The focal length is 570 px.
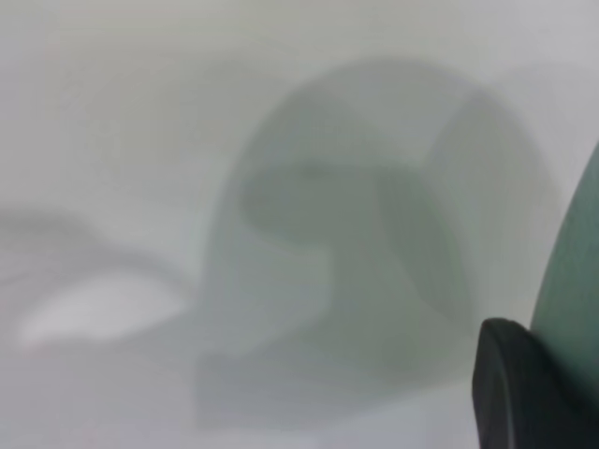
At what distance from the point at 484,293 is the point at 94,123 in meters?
0.177

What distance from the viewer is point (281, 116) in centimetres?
21.8

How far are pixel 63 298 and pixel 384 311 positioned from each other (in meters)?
0.120

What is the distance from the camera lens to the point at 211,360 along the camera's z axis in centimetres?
19.7

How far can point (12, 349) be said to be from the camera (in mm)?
168

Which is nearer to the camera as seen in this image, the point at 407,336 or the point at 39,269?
the point at 39,269

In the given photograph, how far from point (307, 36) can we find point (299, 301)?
10.4cm

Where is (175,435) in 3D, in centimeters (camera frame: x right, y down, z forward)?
(-4.3, 6.7, 18.9)

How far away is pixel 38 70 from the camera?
0.583 feet

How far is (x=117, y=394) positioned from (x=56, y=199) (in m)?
0.064

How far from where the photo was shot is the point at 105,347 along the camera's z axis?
18.1cm

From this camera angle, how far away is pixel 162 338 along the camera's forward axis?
0.622 ft

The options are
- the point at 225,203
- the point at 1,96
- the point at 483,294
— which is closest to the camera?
the point at 1,96

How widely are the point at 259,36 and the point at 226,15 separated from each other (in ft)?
0.046

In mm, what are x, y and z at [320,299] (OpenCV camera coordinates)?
(6, 26, 219)

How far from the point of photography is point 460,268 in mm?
254

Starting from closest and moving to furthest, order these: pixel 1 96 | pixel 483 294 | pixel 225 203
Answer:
1. pixel 1 96
2. pixel 225 203
3. pixel 483 294

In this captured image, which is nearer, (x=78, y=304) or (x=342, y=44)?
(x=78, y=304)

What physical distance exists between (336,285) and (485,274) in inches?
3.11

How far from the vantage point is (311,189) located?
221 millimetres

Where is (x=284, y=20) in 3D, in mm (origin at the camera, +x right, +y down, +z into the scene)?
(-8, -82, 223)

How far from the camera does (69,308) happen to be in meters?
0.177

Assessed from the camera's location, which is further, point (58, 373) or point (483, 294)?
point (483, 294)
